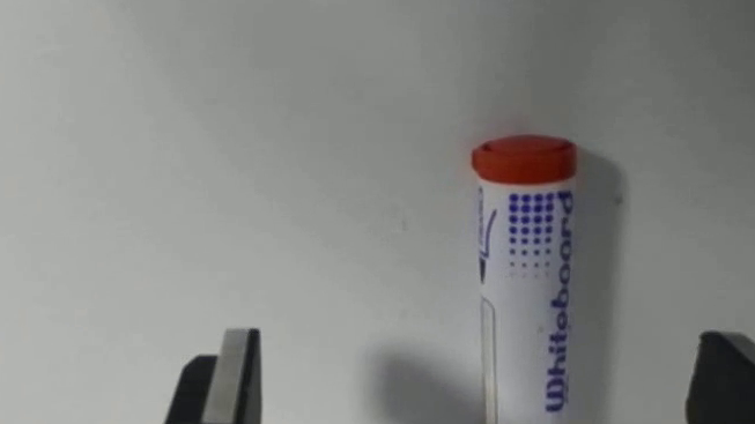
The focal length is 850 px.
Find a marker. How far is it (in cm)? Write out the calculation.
Location: (526, 162)
Opposite edges: (482, 333), (571, 333)
Apparent size = 571 - 482 = 89 px
Physical size: about 2.0 cm
Depth = focal length * physical size / apparent size = 850 * 2.0 / 89 = 19.1 cm
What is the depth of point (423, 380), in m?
0.206
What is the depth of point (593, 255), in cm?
19.7
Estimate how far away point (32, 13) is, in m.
0.174
